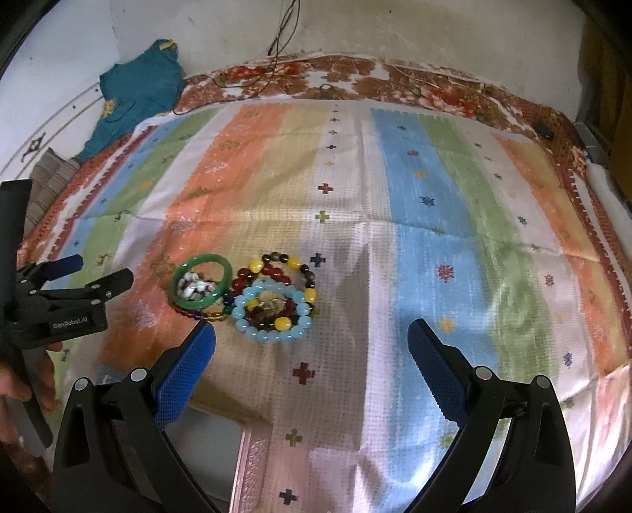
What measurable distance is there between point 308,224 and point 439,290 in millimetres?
163

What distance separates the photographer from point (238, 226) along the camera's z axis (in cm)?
28.8

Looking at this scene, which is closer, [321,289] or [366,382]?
[366,382]

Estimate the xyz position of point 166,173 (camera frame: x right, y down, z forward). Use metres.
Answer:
(-0.278, -0.158, 0.370)

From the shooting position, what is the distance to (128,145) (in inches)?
19.76

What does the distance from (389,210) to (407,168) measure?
0.111 metres

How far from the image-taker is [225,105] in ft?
1.740

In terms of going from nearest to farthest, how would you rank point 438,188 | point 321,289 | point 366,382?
point 366,382 < point 321,289 < point 438,188

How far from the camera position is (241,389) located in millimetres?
185

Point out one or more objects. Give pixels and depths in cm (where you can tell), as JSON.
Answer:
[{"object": "striped cloth", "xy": [435, 237], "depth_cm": 26.3}, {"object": "metal tin", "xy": [221, 454], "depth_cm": 9.9}, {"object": "light blue bead bracelet", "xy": [273, 314]}, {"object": "green bangle", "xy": [204, 286]}]

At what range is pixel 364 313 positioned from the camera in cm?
21.7

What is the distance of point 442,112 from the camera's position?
1.663 ft

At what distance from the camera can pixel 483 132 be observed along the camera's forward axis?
17.97 inches

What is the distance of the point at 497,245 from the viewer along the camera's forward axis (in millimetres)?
257

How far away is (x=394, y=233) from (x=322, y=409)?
196mm

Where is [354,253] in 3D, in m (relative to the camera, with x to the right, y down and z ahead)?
(0.041, -0.004, 0.254)

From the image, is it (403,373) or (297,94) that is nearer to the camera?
(403,373)

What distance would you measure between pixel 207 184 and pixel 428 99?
24.80 inches
